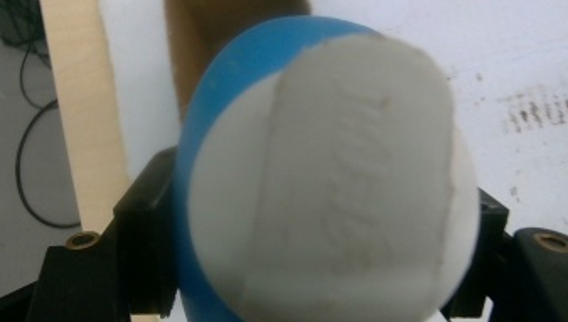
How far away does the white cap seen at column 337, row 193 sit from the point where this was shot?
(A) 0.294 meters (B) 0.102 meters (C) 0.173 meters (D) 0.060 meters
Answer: (D)
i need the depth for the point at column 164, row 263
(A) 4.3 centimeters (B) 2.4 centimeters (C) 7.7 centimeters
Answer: (C)
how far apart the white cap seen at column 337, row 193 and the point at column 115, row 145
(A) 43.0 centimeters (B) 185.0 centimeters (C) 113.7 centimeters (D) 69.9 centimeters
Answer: (A)
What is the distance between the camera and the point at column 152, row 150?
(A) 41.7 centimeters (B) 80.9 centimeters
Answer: (A)
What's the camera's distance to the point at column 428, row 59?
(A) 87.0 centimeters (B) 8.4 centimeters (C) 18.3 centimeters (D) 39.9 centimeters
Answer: (D)
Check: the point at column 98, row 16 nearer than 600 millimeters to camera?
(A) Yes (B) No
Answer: (A)
